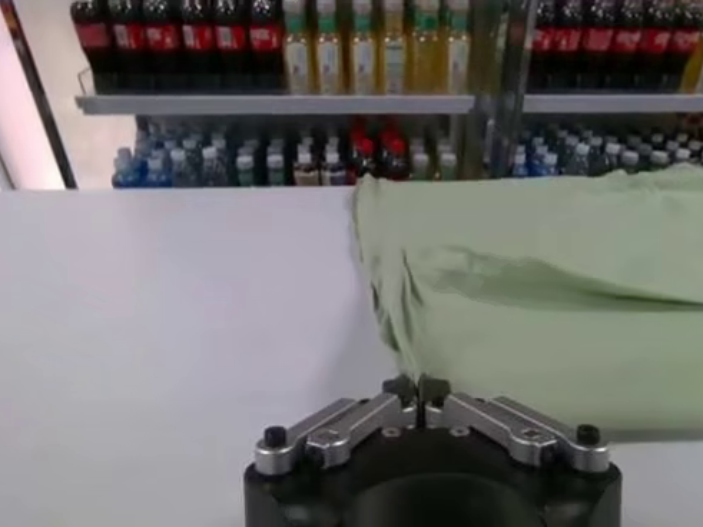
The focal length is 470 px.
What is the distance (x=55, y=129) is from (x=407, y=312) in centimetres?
105.1

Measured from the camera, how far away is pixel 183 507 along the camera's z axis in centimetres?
19.3

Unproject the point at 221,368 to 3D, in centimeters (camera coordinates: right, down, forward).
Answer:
(-6.9, 5.6, 25.8)

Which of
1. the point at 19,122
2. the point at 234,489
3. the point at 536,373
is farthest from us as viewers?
the point at 19,122

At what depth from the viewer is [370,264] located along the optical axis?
338mm

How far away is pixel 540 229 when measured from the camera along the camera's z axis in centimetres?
37.8

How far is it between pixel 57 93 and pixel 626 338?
181.6 cm

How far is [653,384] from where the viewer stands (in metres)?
0.23

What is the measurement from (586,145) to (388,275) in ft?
3.44

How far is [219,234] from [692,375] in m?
0.33

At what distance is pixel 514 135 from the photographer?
102.6 cm

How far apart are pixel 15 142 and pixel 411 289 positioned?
195.1cm

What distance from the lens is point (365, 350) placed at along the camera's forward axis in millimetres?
267

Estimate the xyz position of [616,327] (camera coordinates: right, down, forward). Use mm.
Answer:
(160, 38, 272)

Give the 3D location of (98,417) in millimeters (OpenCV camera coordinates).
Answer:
(-121, 74, 233)

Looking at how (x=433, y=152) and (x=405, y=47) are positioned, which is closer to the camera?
(x=405, y=47)

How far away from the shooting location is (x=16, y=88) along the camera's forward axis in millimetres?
1666

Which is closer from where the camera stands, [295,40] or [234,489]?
[234,489]

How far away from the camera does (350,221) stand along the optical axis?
398 mm

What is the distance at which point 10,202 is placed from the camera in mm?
431

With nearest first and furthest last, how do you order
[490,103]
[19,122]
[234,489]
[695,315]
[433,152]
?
[234,489] < [695,315] < [490,103] < [433,152] < [19,122]

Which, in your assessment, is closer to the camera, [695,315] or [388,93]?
[695,315]

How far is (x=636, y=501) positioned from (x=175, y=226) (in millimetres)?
355
